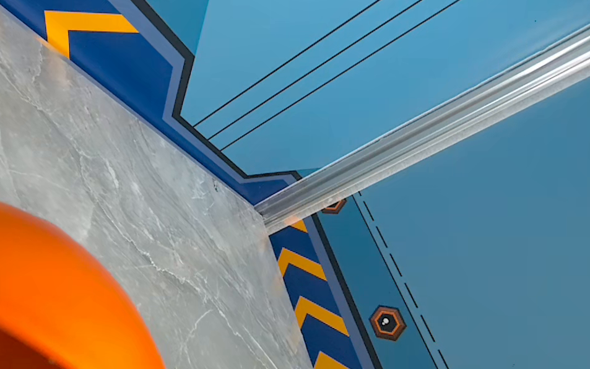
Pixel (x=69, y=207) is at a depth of 0.260 m.
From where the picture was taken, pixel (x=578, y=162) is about 0.664 m away.
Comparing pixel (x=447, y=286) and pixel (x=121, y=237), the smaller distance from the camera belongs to pixel (x=121, y=237).
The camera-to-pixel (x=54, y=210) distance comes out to 0.245 m.
